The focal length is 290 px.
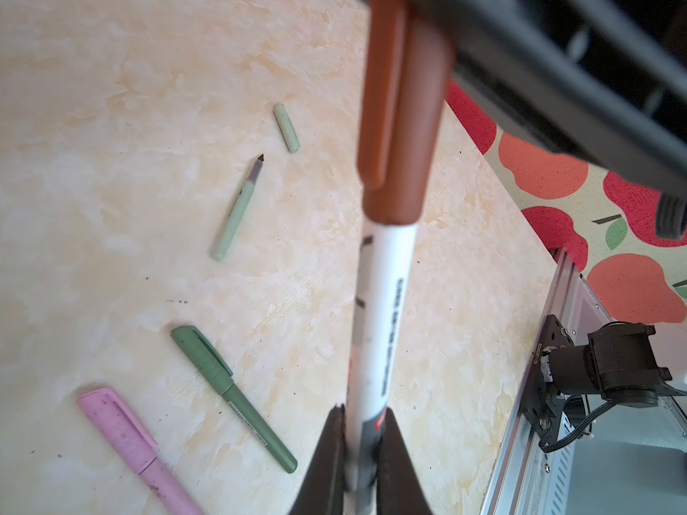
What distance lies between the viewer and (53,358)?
0.653ft

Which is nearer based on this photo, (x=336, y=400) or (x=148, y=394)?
(x=148, y=394)

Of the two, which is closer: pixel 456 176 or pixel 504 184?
pixel 456 176

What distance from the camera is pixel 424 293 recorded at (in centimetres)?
37.8

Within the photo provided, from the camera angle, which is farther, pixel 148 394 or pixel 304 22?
pixel 304 22

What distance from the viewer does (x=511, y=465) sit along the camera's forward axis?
13.89 inches

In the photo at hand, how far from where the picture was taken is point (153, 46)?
0.306m

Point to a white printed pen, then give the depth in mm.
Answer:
(381, 314), 62 mm

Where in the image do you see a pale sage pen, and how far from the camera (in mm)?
[236, 210], 282 mm

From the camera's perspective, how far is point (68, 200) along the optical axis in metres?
0.230

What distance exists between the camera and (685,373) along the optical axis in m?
0.299

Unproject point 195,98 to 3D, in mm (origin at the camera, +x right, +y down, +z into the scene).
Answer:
(-152, -154, 310)

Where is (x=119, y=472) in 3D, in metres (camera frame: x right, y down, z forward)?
(-0.141, 0.127, 0.195)

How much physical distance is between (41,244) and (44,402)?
0.321 ft

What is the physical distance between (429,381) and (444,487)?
9.5cm

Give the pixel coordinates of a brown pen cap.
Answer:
[399, 124]

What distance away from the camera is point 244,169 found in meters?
0.310

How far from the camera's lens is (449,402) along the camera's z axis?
33.9 cm

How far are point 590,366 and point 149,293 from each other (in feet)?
1.697

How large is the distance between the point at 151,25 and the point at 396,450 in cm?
42.0
